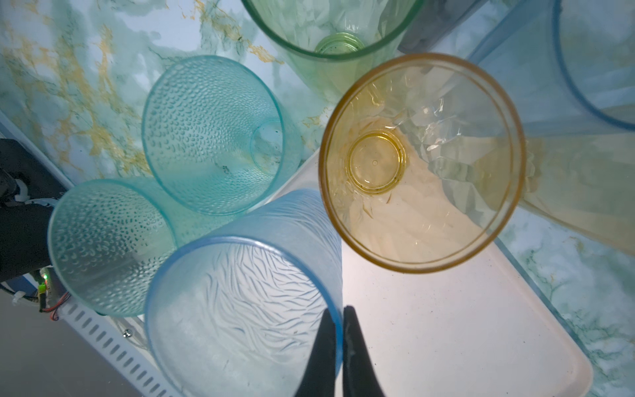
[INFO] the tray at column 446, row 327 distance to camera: 10.0 in.
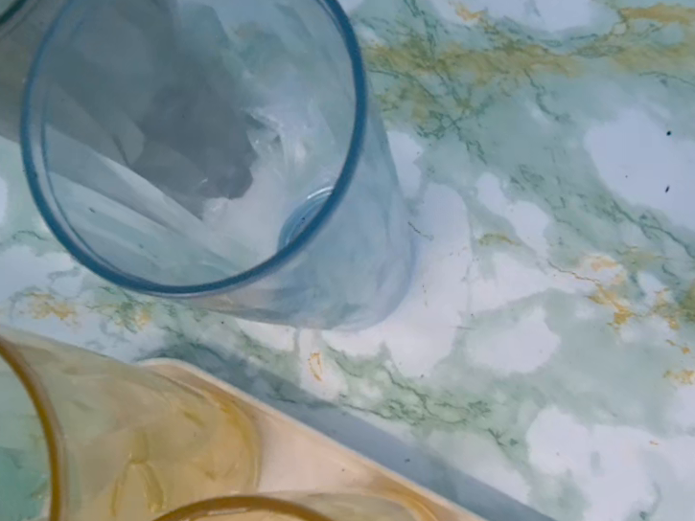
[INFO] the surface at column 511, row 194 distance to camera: 11.4 in.
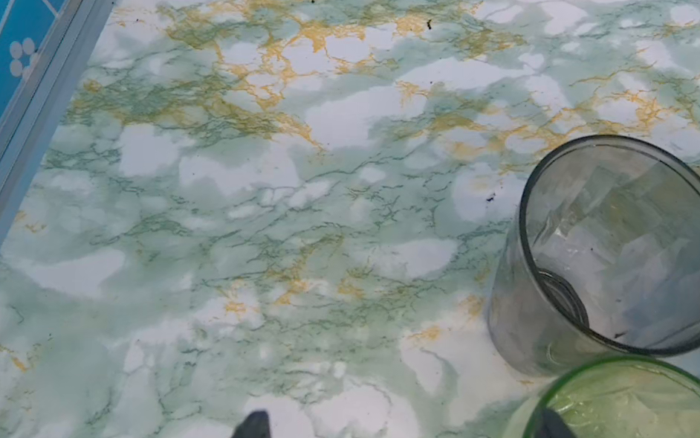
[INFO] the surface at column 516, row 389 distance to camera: 12.0 in.
